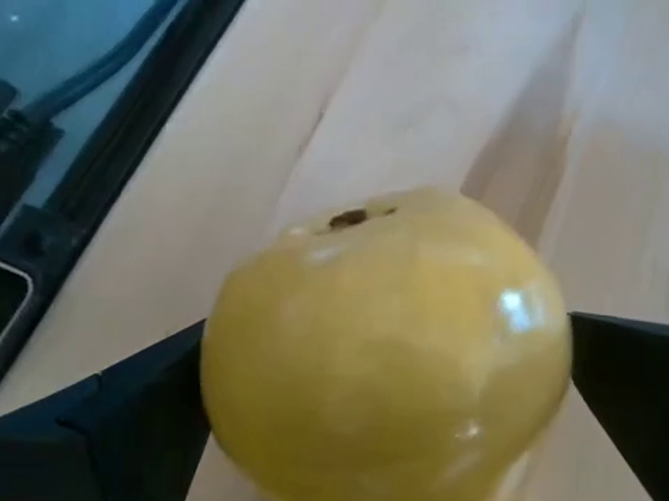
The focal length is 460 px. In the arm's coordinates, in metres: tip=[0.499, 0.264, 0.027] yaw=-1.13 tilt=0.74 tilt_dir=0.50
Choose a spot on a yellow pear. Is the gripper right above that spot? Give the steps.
Yellow pear: pixel (382, 345)
Where the gripper would land: (399, 332)
Error right in the image ≈ -0.004 m
Error up in the image ≈ -0.011 m
Image right, in the arm's axes = (cos(yaw), sin(yaw)) = (cos(-1.13), sin(-1.13)) = (0.427, -0.904)
Image up, in the arm's axes = (-sin(yaw), cos(yaw)) = (0.904, 0.427)
Move = error right × image right + error up × image up = -0.004 × (0.427, -0.904) + (-0.011) × (0.904, 0.427) = (-0.012, -0.001) m
New position = tip + move = (0.499, 0.264) + (-0.012, -0.001) = (0.487, 0.263) m
Distance to move = √((-0.012)² + (-0.001)²) = 0.012 m
Lined up (within 0.02 m)? 0.012 < 0.02, so yes
